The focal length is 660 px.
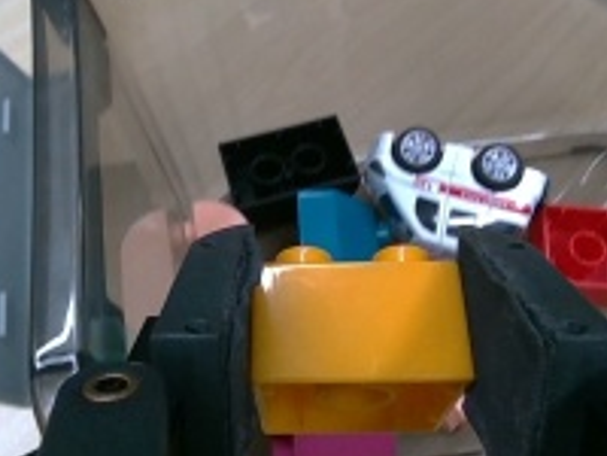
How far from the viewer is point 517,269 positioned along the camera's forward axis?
0.287ft

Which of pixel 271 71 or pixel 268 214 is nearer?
pixel 268 214

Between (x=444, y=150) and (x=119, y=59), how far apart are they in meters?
0.112

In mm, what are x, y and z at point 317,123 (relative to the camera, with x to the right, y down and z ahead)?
(5, -41, 258)

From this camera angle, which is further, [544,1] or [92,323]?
[544,1]

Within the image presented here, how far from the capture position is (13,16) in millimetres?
326

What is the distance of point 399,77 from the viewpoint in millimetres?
303

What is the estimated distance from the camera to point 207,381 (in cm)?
7.3

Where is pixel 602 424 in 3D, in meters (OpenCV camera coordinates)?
(0.033, 0.022, 0.072)

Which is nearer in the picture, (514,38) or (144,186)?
(144,186)

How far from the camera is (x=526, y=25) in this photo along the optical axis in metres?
0.317

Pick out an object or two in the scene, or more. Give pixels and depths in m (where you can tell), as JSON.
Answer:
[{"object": "orange brick", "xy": [356, 342], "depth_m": 0.095}, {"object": "black brick", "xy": [289, 168], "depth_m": 0.251}, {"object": "clear bin", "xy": [56, 114]}, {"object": "red brick", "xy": [587, 250], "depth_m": 0.238}, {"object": "white toy car", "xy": [453, 186], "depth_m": 0.226}]

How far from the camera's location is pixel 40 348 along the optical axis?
115 mm

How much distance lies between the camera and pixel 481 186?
0.226 m

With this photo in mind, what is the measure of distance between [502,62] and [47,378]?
258 millimetres

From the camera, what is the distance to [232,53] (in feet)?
1.022

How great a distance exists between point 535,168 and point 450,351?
20.4 centimetres
